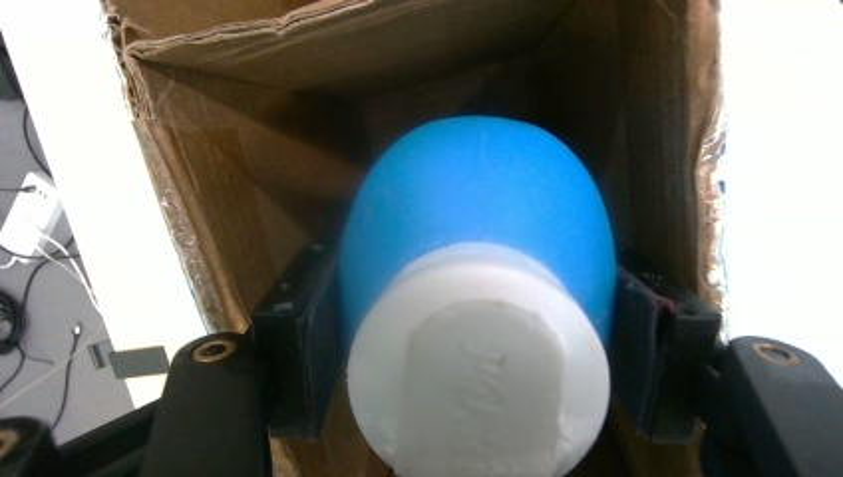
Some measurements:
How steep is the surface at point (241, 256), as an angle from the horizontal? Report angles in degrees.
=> about 85 degrees
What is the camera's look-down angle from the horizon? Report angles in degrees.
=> about 73 degrees
